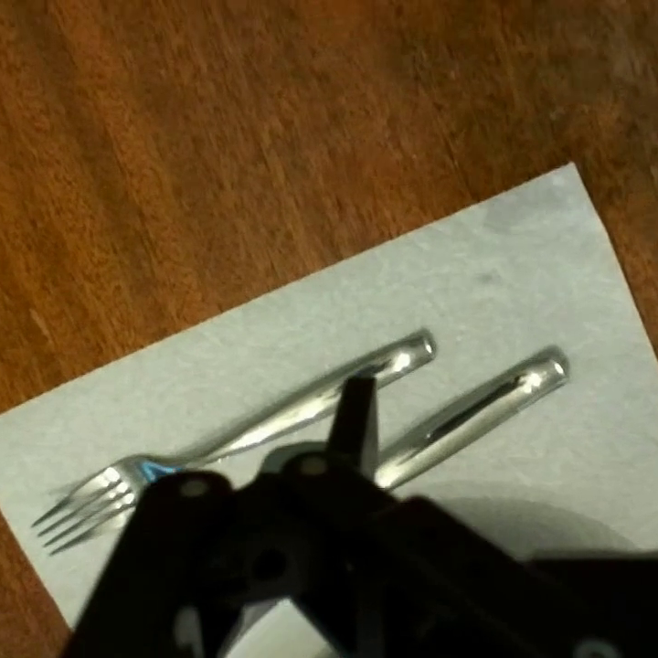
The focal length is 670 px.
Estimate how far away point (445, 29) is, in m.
0.248
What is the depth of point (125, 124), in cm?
26.0
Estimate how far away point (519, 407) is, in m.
0.270
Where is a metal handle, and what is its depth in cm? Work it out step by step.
Location: (387, 364)
Edge pixels: (186, 464), (433, 341)
Size in the image = √((433 - 186)² + (464 - 341)²) = 276 px
Physical size ≈ 11.6 cm
Distance = focal length · physical size / size in the image = 670 · 11.6 / 276 = 28.2 cm
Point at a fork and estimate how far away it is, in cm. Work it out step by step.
Location: (90, 513)
Edge pixels: (39, 536), (425, 330)
Size in the image = √((425 - 39)² + (536 - 330)²) = 438 px
Physical size ≈ 19.2 cm
Distance = focal length · physical size / size in the image = 670 · 19.2 / 438 = 29.4 cm
